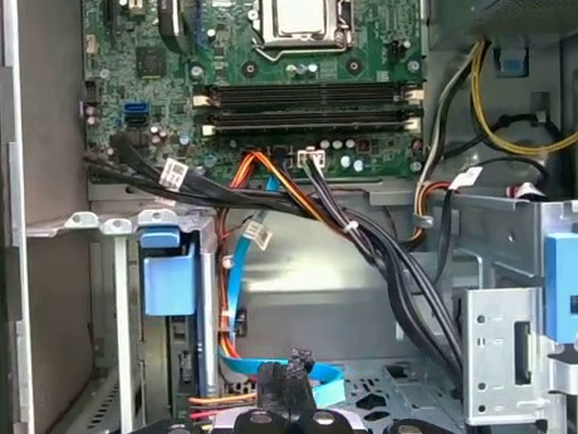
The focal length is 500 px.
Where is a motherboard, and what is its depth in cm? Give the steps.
Position in the image: (250, 6)
Edges: (84, 30), (420, 30)
Size in pixels = 420 − 84 = 336 px
True size ≈ 24.4 cm
Depth = focal length × true size ÷ size in pixels = 500 × 24.4 ÷ 336 = 36.3 cm
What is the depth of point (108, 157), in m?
0.36
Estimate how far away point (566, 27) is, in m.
0.32
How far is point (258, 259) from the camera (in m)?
0.38
